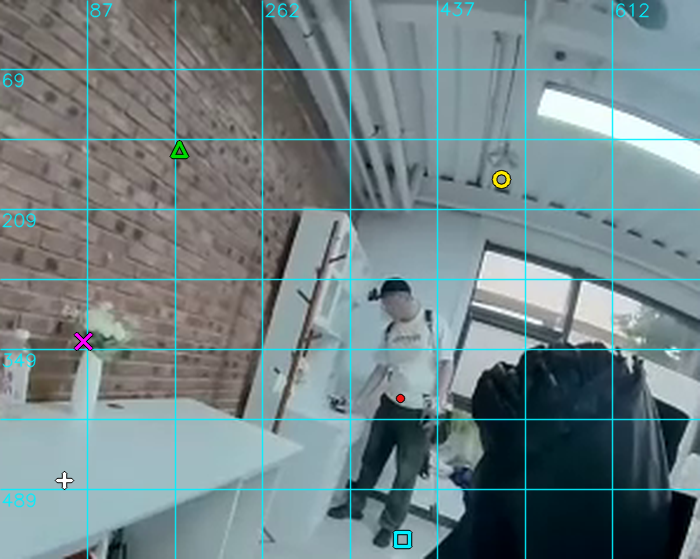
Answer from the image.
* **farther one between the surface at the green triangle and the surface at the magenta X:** the surface at the green triangle
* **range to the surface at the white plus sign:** 44 cm
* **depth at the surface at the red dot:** 224 cm
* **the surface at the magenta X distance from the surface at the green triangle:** 74 cm
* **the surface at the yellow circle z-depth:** 297 cm
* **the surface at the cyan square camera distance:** 203 cm
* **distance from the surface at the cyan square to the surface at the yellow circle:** 287 cm
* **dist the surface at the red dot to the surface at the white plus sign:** 204 cm
